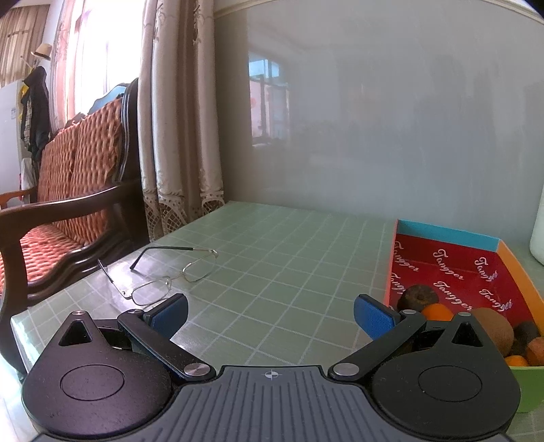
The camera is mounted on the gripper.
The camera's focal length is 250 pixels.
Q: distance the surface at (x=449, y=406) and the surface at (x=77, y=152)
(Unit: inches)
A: The direct distance between the surface at (x=449, y=406) and the surface at (x=77, y=152) works out to 47.0 inches.
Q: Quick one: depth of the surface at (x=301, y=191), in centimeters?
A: In this image, the depth of the surface at (x=301, y=191) is roughly 56.8 centimeters.
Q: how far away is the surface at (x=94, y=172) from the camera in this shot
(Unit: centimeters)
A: Measured from the camera, the surface at (x=94, y=172) is 67.3 centimeters away.
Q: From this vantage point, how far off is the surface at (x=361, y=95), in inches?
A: The depth of the surface at (x=361, y=95) is 17.0 inches.
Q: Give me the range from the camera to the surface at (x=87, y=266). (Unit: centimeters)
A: The surface at (x=87, y=266) appears at a camera distance of 54.3 centimeters.
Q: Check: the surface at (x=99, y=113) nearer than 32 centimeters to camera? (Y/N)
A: N
